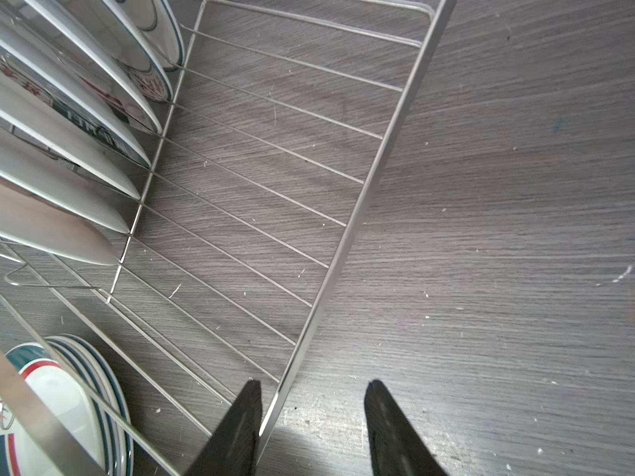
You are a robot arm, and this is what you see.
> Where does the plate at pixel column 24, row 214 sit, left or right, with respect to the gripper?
left
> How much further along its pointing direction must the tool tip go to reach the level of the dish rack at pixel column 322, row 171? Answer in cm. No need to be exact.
16cm
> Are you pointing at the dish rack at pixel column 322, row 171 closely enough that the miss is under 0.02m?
no
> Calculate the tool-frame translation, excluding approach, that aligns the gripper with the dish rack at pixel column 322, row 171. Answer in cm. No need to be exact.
right: 1cm; up: 4cm
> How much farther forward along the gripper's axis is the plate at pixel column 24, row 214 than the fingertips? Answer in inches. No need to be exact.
4in
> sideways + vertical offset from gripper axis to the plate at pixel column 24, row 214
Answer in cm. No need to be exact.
left: 18cm; up: 3cm
